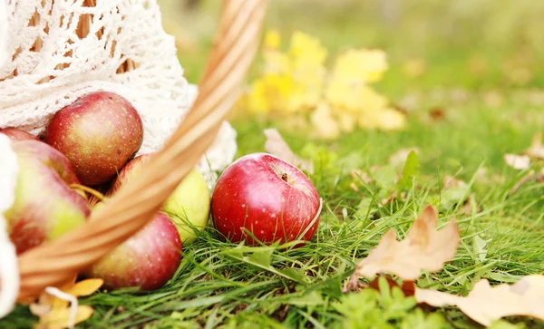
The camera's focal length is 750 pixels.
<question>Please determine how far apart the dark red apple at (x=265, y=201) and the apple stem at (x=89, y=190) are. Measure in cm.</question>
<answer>About 13.3 cm apart.</answer>
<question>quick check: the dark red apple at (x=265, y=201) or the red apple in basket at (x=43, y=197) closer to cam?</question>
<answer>It looks like the red apple in basket is nearer.</answer>
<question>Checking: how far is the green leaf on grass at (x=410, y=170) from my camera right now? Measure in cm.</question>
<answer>Approximately 69.9 cm.</answer>
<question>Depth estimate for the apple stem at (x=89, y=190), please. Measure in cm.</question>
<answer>It's about 50.2 cm away.</answer>
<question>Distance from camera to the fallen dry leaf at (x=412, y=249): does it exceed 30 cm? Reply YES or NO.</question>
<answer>YES</answer>
